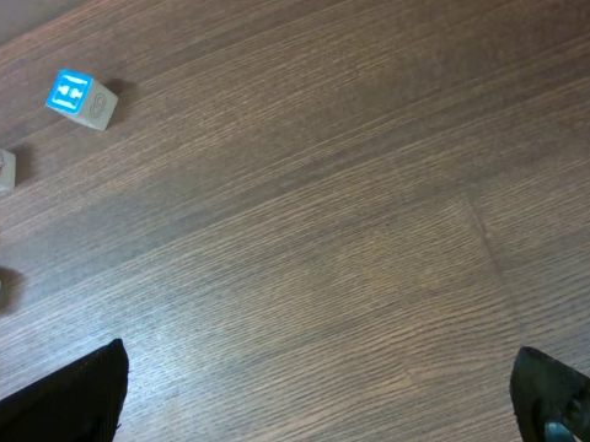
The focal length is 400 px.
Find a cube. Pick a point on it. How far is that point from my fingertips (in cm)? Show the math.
Where the fingertips would meet: pixel (318, 365), depth ≈ 9.5 cm
Cube: pixel (81, 98), depth ≈ 28.6 cm
Ahead = object depth − fingertip depth = 28.6 − 9.5 = 19.1 cm
Right of the fingertips ≈ -17.1 cm
Down from the fingertips ≈ -12.2 cm
Total distance = √(ahead² + right² + down²) = √(19.1² + (-17.1)² + (-12.2)²) = 28.4 cm
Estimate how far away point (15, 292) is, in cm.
29.6
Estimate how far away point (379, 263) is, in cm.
26.1
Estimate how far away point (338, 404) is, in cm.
24.7
